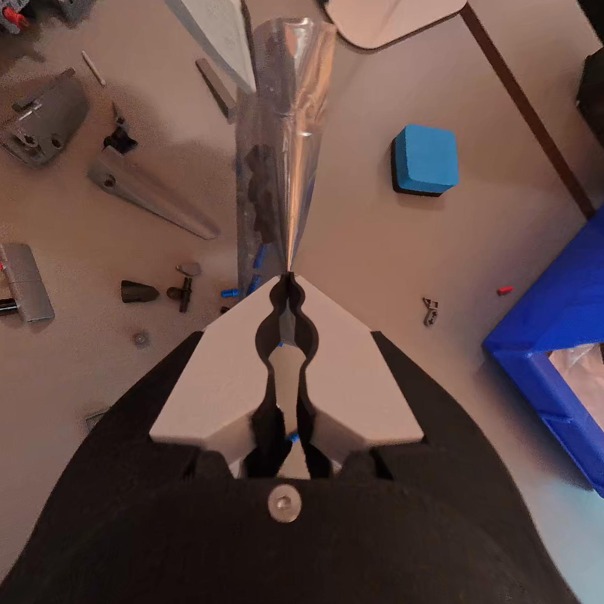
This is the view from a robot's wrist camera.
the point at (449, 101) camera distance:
0.287 m
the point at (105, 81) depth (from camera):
0.196 m
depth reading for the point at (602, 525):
0.278 m
